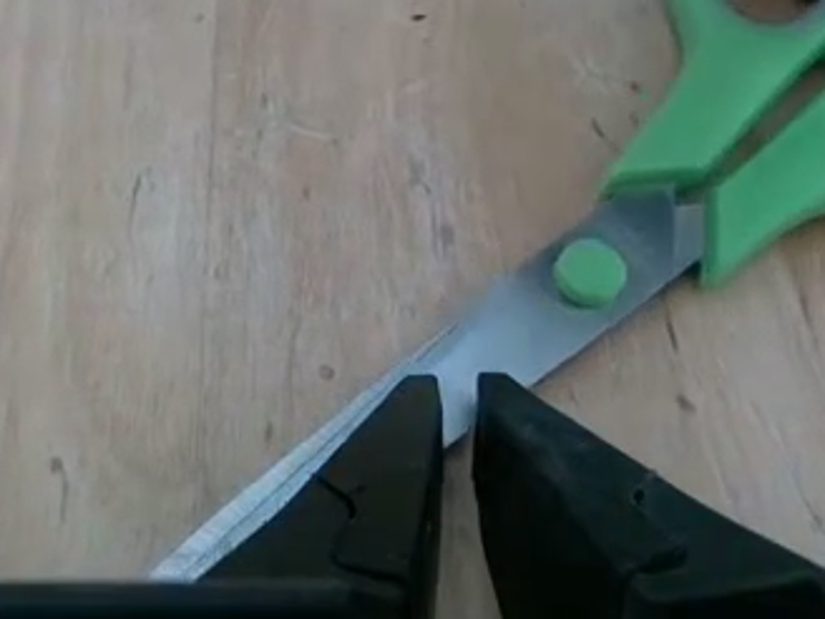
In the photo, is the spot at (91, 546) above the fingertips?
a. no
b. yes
a
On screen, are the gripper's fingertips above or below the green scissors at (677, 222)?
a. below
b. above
a
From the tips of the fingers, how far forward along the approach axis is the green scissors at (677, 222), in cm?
1.5 cm
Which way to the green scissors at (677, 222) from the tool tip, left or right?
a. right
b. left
a
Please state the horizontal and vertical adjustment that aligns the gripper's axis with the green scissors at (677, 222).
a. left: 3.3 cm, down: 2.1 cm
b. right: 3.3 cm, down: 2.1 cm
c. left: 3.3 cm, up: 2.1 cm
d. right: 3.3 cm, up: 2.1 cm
d
